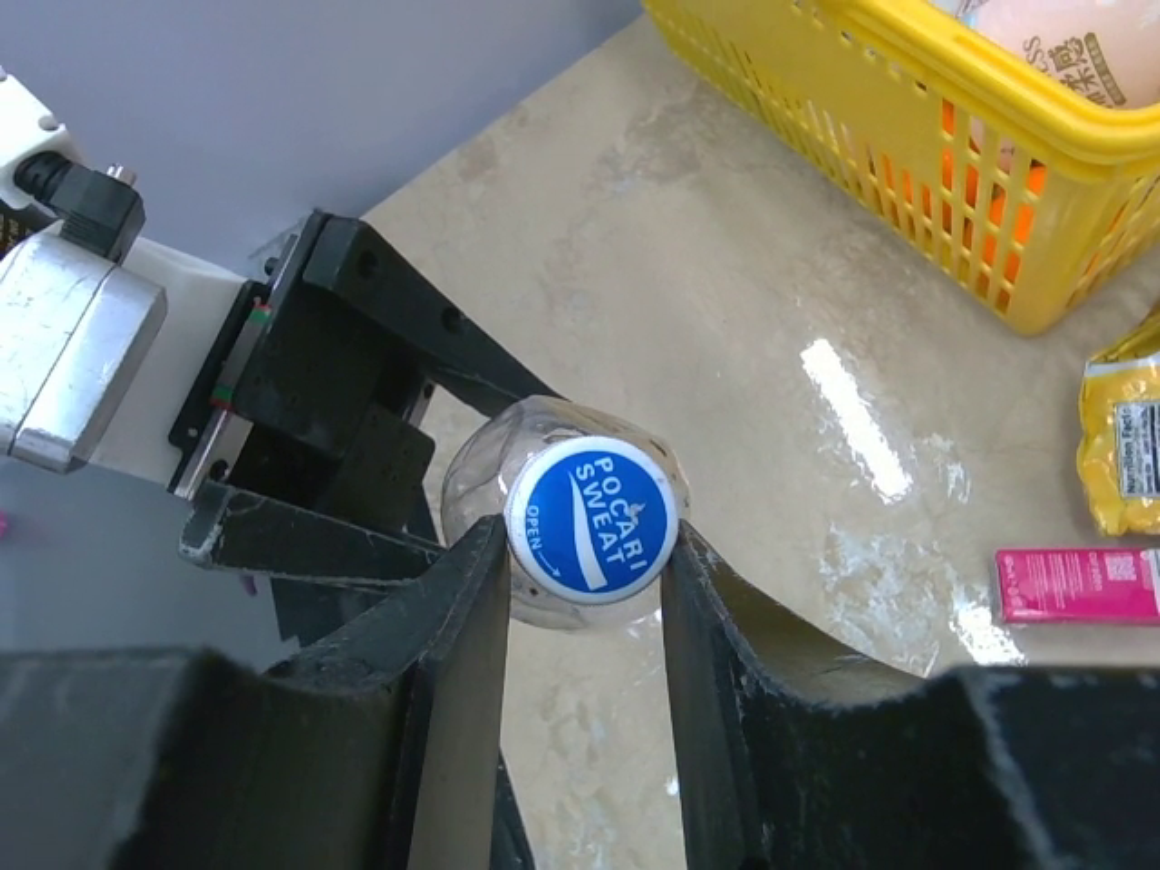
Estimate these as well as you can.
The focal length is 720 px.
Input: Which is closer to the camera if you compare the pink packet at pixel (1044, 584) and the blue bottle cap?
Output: It's the blue bottle cap.
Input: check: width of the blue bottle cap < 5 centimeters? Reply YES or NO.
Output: YES.
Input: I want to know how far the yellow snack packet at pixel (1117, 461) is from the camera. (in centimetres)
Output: About 36.7 centimeters from the camera.
